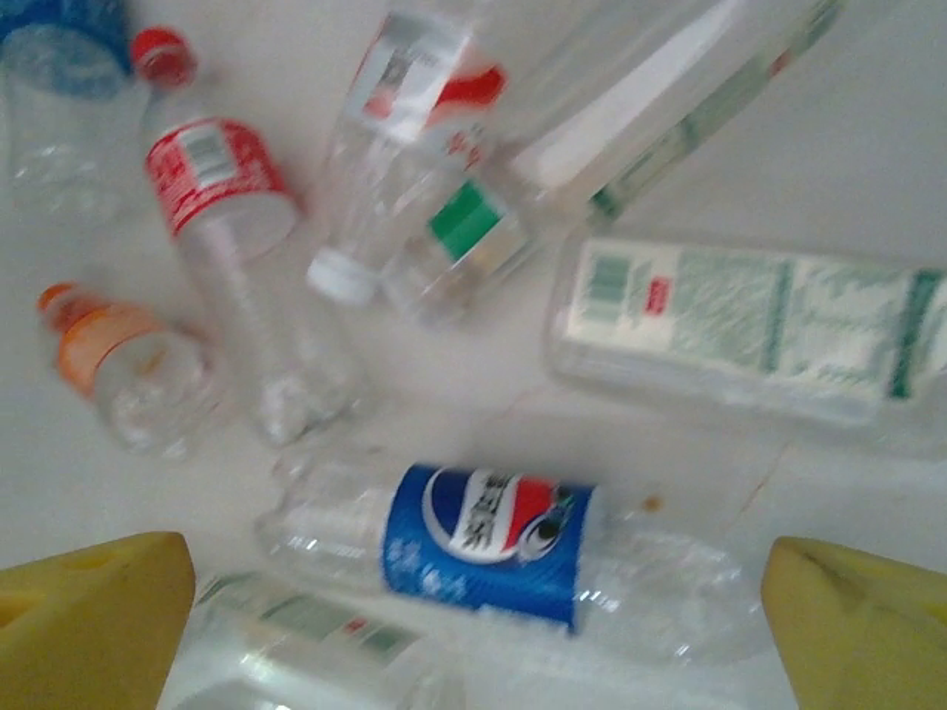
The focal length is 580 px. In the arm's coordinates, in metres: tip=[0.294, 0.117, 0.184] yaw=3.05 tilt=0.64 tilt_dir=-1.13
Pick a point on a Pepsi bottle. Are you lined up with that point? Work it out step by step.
Pepsi bottle: pixel (489, 549)
Spot straight below the gripper: (612, 460)
Gap right in the picture ~ -0.037 m
Gap up in the picture ~ -0.028 m
Picture right, in the arm's axes = (cos(yaw), sin(yaw)) = (cos(3.05), sin(3.05)) = (-0.996, 0.091)
Picture up, in the arm's axes = (-sin(yaw), cos(yaw)) = (-0.091, -0.996)
Move = gap right * picture right + gap up * picture up = -0.037 * (-0.996, 0.091) + (-0.028) * (-0.091, -0.996) = (0.039, 0.025) m
Target = tip + move = (0.294, 0.117) + (0.039, 0.025) = (0.333, 0.142) m
Length of the move = sqrt(0.039**2 + 0.025**2) = 0.046 m
Lined up (within 0.02 m)? 0.046 >= 0.02, so no
